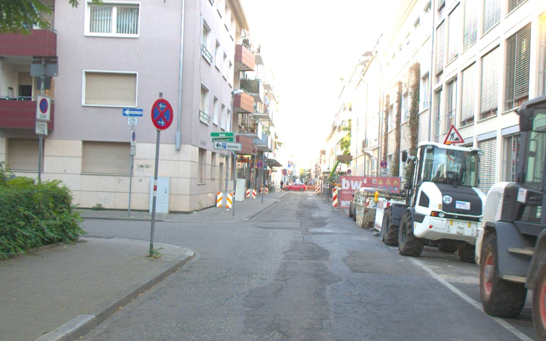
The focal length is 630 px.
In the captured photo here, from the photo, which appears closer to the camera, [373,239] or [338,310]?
[338,310]

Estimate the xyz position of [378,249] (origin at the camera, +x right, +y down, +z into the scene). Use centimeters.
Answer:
(273, 196, 1634)

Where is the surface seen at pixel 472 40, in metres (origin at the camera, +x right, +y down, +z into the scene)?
(8.49, -5.28, 26.84)

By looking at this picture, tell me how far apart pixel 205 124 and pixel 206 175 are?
2.39 metres

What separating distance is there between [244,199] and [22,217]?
32943 mm

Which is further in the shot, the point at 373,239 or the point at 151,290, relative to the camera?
the point at 373,239

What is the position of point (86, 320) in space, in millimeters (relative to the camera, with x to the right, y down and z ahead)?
(-2112, 1616, 7175)

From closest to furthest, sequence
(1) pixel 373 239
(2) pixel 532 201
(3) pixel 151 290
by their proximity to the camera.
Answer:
(2) pixel 532 201
(3) pixel 151 290
(1) pixel 373 239

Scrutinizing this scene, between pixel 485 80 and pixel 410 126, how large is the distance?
14388mm

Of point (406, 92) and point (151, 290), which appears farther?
point (406, 92)

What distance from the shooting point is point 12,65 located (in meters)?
26.8

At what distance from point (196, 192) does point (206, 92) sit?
4769 mm

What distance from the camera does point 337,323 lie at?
7453mm

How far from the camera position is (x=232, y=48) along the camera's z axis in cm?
3935

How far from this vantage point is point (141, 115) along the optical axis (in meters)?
24.3

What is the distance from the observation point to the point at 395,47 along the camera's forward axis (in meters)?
50.7

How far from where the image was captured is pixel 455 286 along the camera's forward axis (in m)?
10.7

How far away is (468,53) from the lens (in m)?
26.9

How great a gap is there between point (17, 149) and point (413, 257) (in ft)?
63.0

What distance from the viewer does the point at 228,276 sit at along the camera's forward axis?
1131 cm

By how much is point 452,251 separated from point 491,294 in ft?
27.1

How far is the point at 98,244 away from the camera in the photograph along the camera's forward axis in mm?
15549

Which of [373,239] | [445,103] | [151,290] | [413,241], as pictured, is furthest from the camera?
[445,103]
